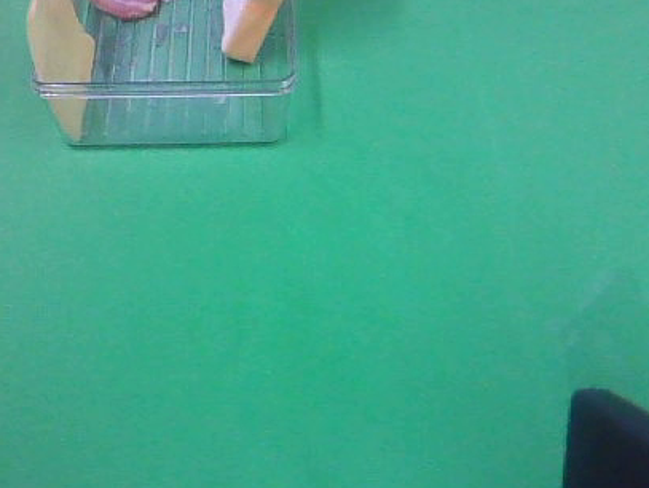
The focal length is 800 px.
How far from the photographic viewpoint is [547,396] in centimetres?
36.1

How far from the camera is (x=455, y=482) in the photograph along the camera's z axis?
13.23 inches

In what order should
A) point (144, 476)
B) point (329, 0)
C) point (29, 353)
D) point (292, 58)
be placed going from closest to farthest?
1. point (144, 476)
2. point (29, 353)
3. point (292, 58)
4. point (329, 0)

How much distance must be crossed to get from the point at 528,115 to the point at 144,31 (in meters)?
0.231

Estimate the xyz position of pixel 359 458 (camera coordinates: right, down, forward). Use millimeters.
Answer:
(15, 90, 339)

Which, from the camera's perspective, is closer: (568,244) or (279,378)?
(279,378)

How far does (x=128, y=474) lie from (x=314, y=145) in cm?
20.1

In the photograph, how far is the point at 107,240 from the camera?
0.394 metres

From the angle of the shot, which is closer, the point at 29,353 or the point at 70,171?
the point at 29,353

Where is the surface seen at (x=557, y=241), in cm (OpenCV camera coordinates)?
(11.4, -0.1, 40.9)

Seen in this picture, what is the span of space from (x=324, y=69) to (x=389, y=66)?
0.126 feet

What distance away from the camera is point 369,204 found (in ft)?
1.363

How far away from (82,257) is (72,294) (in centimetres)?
2.1

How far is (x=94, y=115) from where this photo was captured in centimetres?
40.6

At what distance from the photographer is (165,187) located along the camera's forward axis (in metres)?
0.415

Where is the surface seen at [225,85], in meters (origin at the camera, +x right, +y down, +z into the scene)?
(-0.049, -0.078, 0.392)

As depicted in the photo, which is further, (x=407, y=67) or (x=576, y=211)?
(x=407, y=67)

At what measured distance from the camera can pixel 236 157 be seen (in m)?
0.430

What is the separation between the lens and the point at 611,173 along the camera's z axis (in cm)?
43.6

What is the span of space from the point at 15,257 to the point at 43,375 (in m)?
0.068

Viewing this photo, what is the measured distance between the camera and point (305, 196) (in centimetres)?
41.7

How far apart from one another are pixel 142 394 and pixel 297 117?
0.599 feet

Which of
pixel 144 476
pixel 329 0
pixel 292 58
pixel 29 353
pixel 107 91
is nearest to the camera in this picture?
pixel 144 476
